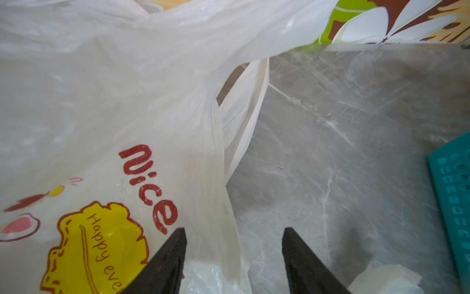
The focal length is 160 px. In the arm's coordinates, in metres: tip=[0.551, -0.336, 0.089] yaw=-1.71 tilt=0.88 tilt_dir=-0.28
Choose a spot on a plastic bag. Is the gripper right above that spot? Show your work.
Plastic bag: at (390, 279)
Going straight down, the gripper lands at: (222, 231)
Offset right in the picture ~ 0.126 m
Offset up in the picture ~ -0.031 m
Picture right, in the arm's axes = (cos(yaw), sin(yaw)) = (cos(-1.71), sin(-1.71)) = (-0.139, -0.990)
Picture up, in the arm's axes = (-sin(yaw), cos(yaw)) = (0.990, -0.139)
Move = offset right * picture right + offset up * picture up = 0.126 * (-0.139, -0.990) + (-0.031) * (0.990, -0.139) = (-0.048, -0.120) m
Target = tip + move = (0.551, -0.336) + (-0.048, -0.120) = (0.503, -0.456) m
Length of the move = sqrt((-0.048)**2 + (-0.120)**2) = 0.129 m
Lined up (within 0.02 m)? 0.129 >= 0.02, so no
